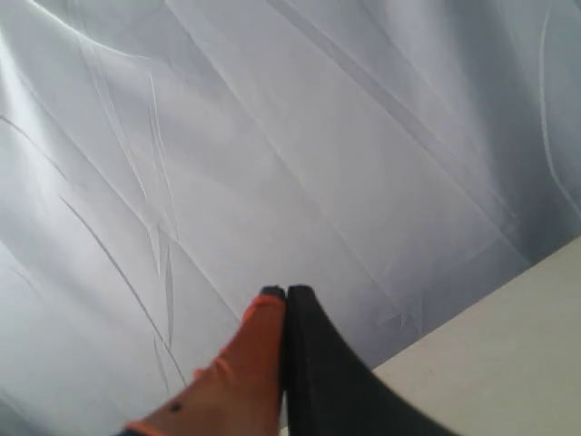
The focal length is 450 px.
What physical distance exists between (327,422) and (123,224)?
2.770ft

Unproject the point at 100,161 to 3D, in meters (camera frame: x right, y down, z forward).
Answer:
(-0.349, -0.070, 0.833)

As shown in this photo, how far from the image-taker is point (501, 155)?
74.9cm

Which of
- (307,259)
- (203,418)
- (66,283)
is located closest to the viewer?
(203,418)

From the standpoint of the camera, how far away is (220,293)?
84.4 centimetres

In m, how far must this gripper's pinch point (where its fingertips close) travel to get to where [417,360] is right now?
0.580

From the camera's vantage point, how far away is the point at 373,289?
2.632 feet

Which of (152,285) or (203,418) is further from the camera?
(152,285)

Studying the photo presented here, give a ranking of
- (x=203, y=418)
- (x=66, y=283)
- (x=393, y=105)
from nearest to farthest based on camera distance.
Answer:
(x=203, y=418), (x=393, y=105), (x=66, y=283)

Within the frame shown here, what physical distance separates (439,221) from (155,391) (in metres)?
0.634

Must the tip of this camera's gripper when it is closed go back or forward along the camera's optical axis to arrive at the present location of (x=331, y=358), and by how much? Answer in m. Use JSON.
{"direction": "back", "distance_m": 0.039}

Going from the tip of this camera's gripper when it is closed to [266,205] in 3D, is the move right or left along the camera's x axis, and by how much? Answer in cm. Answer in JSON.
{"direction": "left", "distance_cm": 4.0}

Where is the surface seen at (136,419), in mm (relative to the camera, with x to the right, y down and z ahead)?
(-304, 439, 901)

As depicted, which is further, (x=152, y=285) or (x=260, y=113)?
(x=152, y=285)

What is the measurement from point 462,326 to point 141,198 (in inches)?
23.03

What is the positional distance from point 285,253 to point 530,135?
45.8 cm

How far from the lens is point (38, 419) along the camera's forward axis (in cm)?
91.5

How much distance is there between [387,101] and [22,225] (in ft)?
2.341

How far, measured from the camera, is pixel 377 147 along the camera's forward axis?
2.492 feet

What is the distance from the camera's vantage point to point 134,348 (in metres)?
0.879

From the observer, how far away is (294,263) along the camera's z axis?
814 mm

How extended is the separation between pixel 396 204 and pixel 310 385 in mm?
725

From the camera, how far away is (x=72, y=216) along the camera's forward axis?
851 mm

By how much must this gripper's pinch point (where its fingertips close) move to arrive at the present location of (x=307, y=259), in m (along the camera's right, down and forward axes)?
(0.034, 0.077, 0.689)

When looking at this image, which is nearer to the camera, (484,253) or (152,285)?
(484,253)

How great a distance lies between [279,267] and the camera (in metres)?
0.819

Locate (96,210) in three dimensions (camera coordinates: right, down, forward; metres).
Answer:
(-0.361, 0.021, 0.846)
